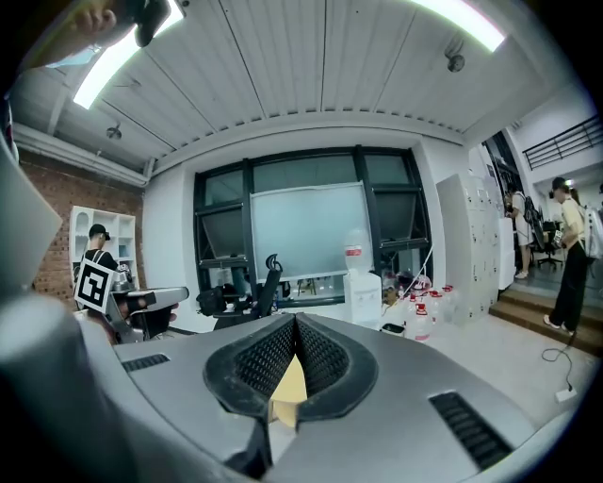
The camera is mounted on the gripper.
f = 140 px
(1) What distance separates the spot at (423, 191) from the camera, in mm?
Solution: approx. 1644 millimeters
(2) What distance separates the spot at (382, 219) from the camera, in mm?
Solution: approx. 1880 millimeters
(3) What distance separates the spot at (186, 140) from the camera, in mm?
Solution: approx. 1478 millimeters
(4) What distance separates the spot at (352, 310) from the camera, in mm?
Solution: approx. 1201 millimeters
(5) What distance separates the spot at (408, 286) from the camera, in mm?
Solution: approx. 1654 millimeters
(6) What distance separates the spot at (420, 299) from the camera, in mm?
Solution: approx. 1235 millimeters
